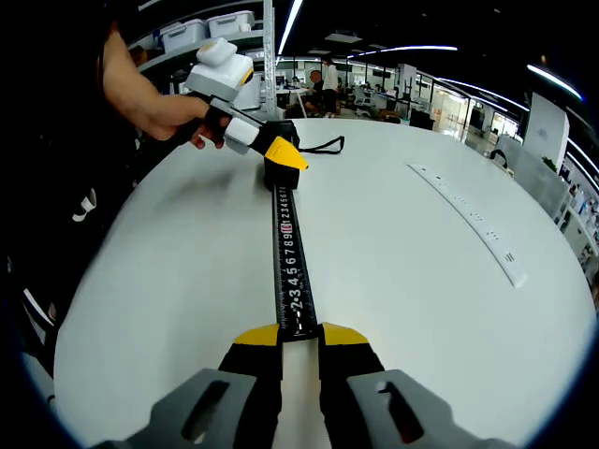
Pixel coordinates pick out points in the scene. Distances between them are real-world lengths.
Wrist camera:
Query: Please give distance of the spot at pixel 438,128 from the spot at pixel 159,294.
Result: Close to 609.9 cm.
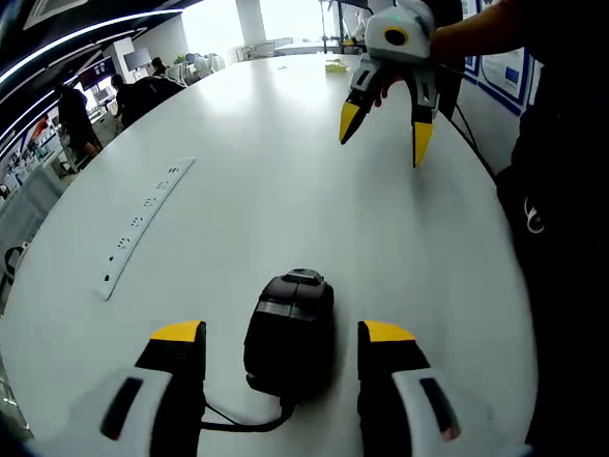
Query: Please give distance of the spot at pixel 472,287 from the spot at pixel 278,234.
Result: Close to 23.2 cm.
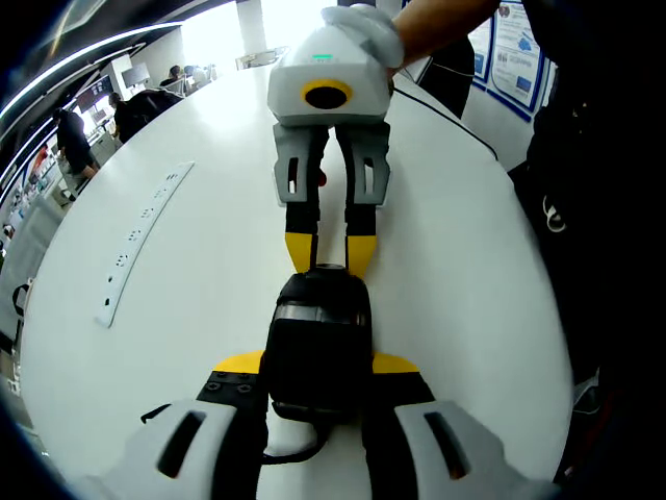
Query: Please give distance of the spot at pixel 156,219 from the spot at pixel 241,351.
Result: Close to 22.8 cm.
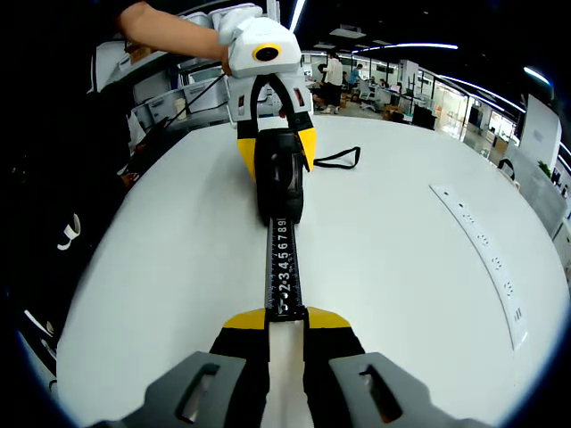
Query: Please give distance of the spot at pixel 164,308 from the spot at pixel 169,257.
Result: Close to 5.8 cm.
